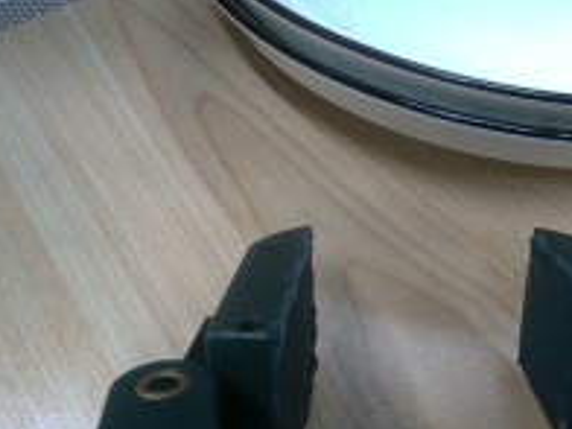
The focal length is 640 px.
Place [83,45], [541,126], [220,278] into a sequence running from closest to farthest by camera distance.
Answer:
1. [541,126]
2. [220,278]
3. [83,45]

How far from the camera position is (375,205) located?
0.133 m

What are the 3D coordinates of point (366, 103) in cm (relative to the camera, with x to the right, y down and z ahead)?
(1.4, -1.9, 11.3)

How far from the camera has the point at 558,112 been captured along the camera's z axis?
0.093 m

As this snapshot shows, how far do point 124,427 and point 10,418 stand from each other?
63 mm

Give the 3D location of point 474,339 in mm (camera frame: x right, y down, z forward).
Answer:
(35, 23, 112)

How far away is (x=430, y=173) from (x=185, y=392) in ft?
0.282

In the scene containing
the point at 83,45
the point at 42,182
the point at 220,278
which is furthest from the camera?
the point at 83,45

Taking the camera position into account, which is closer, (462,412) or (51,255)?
(462,412)

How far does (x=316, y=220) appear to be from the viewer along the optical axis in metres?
0.133

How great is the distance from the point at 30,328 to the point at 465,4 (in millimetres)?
122

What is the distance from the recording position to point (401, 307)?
0.118 metres

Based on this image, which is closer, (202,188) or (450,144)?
(450,144)

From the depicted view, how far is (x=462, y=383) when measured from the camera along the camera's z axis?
0.107 m

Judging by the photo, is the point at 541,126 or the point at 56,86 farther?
the point at 56,86

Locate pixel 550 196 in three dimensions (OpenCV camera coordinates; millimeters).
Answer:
(56, -4, 129)

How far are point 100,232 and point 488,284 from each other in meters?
0.080

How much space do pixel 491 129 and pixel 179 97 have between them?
84 millimetres

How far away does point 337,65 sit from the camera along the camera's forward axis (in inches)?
4.31

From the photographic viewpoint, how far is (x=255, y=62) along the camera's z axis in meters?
0.163

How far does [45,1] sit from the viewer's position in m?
0.187

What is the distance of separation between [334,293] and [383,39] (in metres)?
0.063

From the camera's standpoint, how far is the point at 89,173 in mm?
147
